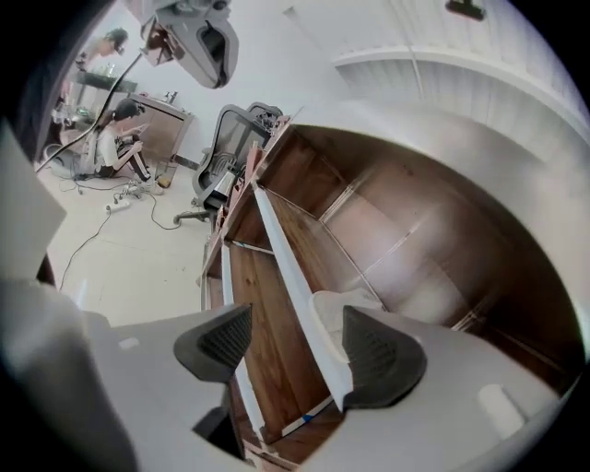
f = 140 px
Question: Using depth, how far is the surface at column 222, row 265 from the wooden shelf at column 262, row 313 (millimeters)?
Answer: Roughly 239 mm.

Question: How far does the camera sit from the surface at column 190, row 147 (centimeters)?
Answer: Roughly 153.1 cm.

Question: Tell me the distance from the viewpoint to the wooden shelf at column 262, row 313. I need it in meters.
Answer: Roughly 0.437 m.

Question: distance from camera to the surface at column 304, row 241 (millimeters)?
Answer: Roughly 359 mm.

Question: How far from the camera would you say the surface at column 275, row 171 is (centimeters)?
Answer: Roughly 47.8 cm.

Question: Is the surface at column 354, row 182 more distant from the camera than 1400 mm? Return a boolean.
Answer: False

